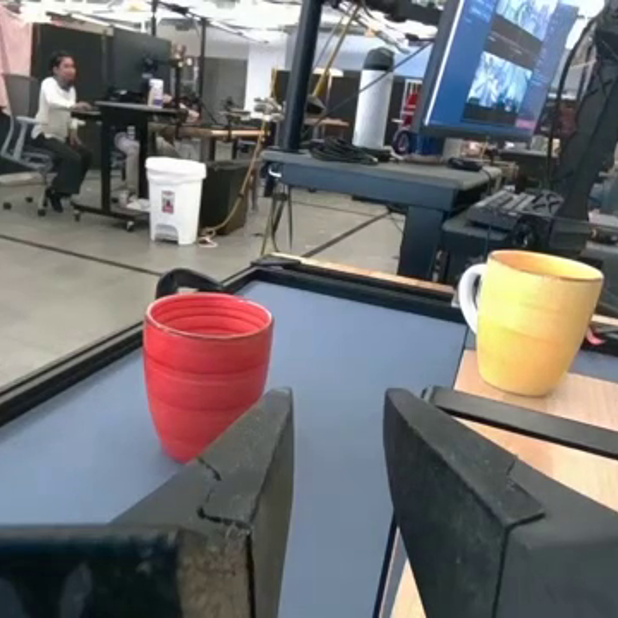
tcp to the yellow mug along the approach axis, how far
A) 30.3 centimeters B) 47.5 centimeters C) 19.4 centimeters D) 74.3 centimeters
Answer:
A
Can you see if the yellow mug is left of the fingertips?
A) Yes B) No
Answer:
B
